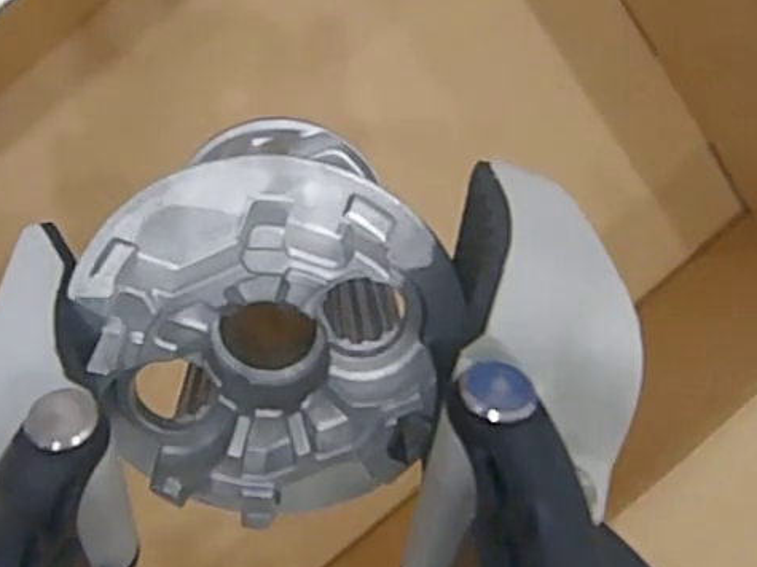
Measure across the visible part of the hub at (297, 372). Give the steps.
Physical span ≈ 5.6 cm
Edge pixels: (158, 184), (378, 483)
Span in the image = √((378 - 158)² + (483 - 184)²) = 371 px
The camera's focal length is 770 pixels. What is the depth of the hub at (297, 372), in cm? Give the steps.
Depth = focal length · physical span / span in the image = 770 · 5.6 / 371 = 11.6 cm
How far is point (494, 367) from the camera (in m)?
0.089
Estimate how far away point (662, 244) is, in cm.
28.5
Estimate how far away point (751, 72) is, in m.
0.228
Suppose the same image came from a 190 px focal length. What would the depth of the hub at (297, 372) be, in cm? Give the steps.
Depth = focal length · physical span / span in the image = 190 · 5.6 / 371 = 2.9 cm
